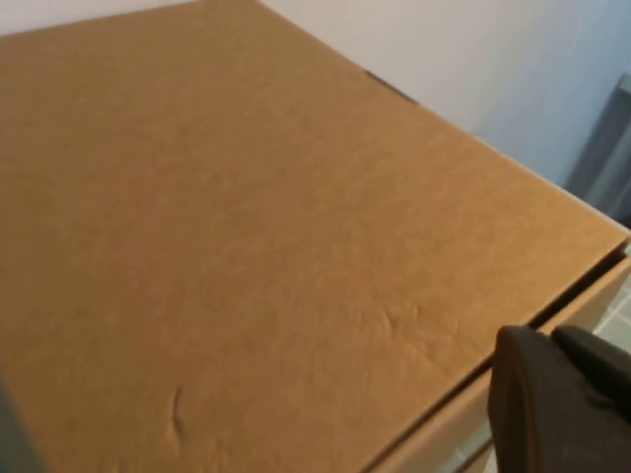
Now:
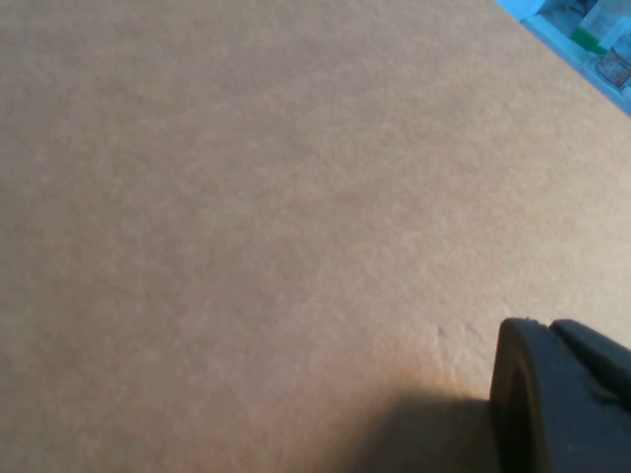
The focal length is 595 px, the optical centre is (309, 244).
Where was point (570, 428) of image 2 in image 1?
on the gripper
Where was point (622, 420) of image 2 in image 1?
on the gripper
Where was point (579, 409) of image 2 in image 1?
on the gripper
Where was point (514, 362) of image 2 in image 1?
on the gripper
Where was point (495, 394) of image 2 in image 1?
on the gripper
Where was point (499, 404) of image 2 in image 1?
on the gripper
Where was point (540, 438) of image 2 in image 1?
on the gripper
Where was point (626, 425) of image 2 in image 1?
on the gripper
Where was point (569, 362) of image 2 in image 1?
on the gripper
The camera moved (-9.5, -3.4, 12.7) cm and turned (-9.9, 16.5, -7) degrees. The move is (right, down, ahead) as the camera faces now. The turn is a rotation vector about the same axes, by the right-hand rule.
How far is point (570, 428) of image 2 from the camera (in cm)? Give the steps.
In image 1: it moves with the camera, so can't triangulate
Depth by eye ≈ 7.7 cm
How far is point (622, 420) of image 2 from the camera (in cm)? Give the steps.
In image 1: it moves with the camera, so can't triangulate
Depth by eye ≈ 8.1 cm
